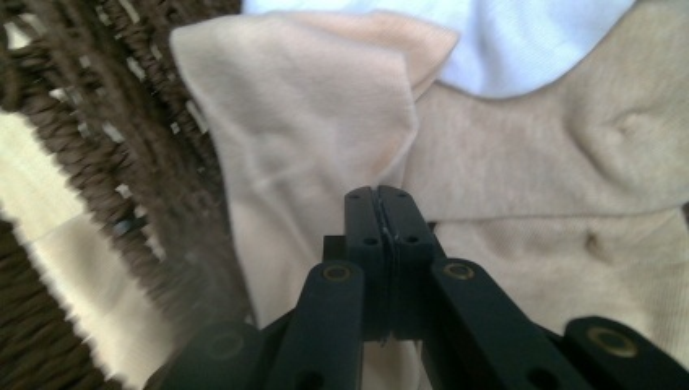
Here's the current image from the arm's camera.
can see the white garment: yes
